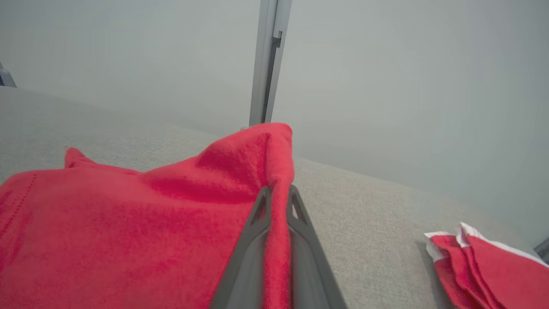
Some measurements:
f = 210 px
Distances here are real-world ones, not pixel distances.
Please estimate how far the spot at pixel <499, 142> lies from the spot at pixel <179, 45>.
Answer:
Roughly 852 millimeters.
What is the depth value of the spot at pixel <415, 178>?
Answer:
Roughly 608 millimeters.
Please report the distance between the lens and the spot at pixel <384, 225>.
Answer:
Roughly 233 millimeters.
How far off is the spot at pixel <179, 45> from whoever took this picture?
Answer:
Roughly 556 millimeters.
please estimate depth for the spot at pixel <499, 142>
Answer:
Roughly 501 millimeters.
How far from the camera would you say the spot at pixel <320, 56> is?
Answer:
Roughly 499 millimeters.
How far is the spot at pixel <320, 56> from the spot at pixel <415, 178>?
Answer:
Roughly 433 millimeters.
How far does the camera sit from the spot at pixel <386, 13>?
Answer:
Roughly 427 millimeters.
